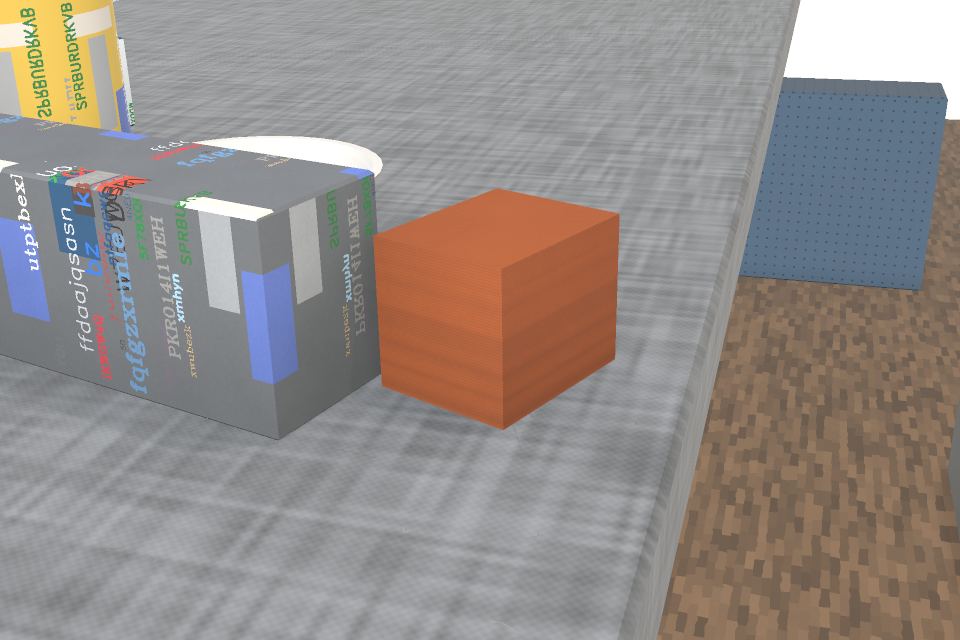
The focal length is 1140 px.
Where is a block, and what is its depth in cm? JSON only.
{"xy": [497, 303], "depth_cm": 22.3}
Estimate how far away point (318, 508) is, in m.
0.208
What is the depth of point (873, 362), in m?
2.411
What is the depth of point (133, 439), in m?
0.233
